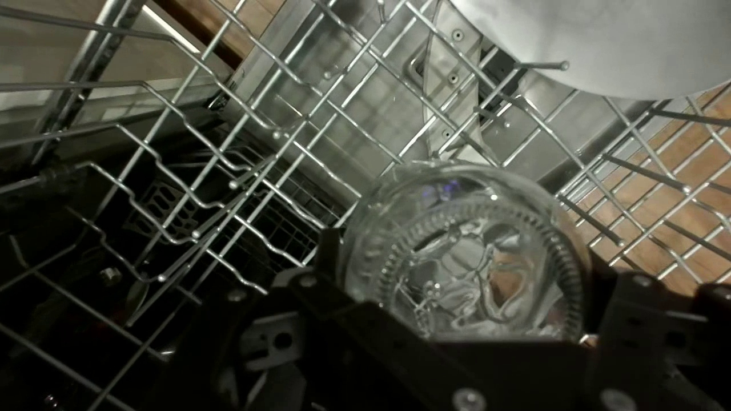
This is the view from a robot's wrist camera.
the point at (229, 51) camera distance - 84.5cm.
the point at (622, 274) depth from viewpoint - 12.4cm.
the point at (331, 313) camera range - 9.8cm.
the point at (73, 69) observed depth - 27.5cm.
the point at (85, 379) distance from viewpoint - 29.5cm.
